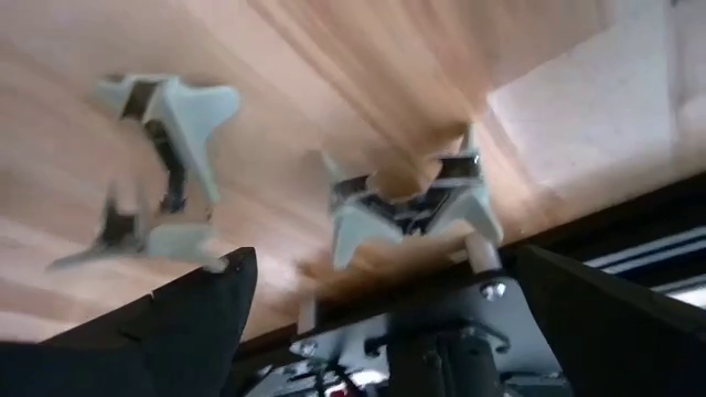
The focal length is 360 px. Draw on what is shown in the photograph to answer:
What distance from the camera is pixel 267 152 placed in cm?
11.6

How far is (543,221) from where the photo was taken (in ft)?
0.496

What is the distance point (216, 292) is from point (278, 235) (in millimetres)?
71

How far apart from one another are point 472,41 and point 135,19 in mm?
82

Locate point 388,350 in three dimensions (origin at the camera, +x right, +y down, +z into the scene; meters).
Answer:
(0.015, 0.073, 0.172)

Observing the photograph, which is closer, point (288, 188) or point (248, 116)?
point (248, 116)

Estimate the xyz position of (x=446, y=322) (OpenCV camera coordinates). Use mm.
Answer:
(41, 57, 164)

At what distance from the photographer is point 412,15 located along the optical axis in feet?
0.281

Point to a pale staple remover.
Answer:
[410, 210]

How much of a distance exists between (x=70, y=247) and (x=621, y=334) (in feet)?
0.627

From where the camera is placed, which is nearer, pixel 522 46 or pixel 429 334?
pixel 522 46

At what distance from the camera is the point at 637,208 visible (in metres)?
0.138

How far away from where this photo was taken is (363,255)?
6.44 inches

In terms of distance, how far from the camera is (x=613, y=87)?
104 mm

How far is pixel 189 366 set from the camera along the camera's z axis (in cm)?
7.1

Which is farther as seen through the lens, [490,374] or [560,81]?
[490,374]

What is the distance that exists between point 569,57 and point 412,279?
120 millimetres

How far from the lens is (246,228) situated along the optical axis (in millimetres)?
146
